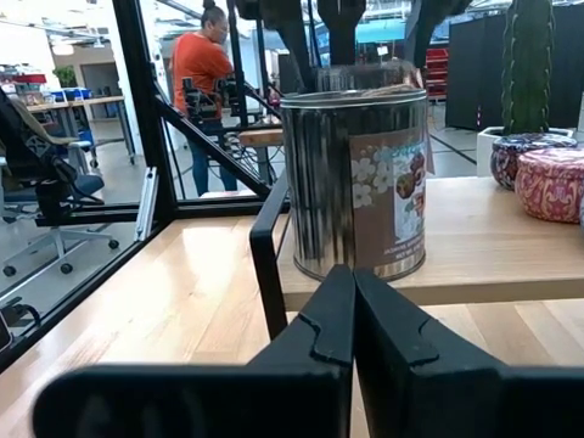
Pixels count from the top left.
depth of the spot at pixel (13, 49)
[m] It's roughly 3.971 m from the lens.
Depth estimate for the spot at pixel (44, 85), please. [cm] I'd say 409.9 cm.
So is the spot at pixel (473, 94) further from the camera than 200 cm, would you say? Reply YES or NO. YES
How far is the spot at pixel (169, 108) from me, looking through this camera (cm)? 72.5 cm from the camera.
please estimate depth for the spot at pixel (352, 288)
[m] I'd say 0.088 m.
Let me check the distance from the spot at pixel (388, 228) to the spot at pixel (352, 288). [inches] I get 4.0 in.
